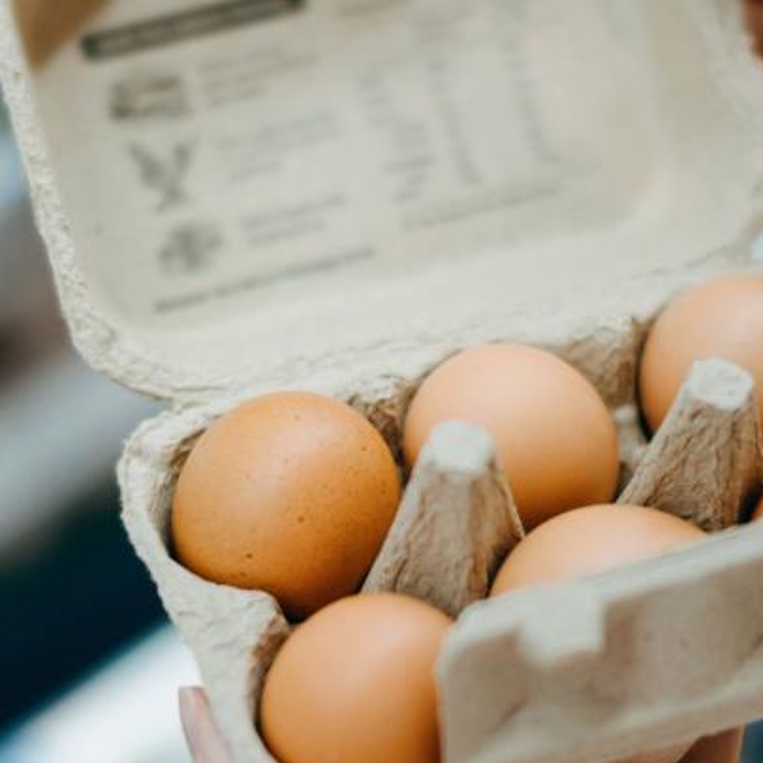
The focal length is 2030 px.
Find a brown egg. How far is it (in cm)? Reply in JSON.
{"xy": [286, 500], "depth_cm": 39.6}
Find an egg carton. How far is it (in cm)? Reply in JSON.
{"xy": [638, 617], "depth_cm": 35.5}
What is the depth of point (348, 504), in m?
0.40
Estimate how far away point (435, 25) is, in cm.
48.2
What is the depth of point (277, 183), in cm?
46.9
